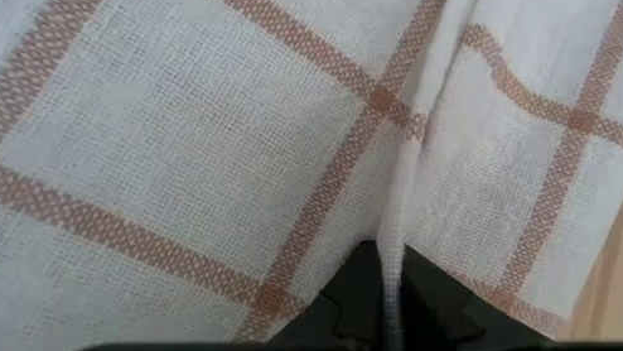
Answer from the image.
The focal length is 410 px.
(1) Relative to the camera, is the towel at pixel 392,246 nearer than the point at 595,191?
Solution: Yes.
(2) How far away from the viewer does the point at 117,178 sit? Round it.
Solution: 4 inches.
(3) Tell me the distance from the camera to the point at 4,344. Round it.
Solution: 3 inches.
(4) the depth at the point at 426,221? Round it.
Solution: 4 inches.
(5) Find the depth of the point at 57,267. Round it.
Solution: 4 inches.
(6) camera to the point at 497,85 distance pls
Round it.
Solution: 5 inches.
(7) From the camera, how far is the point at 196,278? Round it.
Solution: 4 inches.
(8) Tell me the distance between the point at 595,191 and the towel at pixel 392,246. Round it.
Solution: 3 inches.
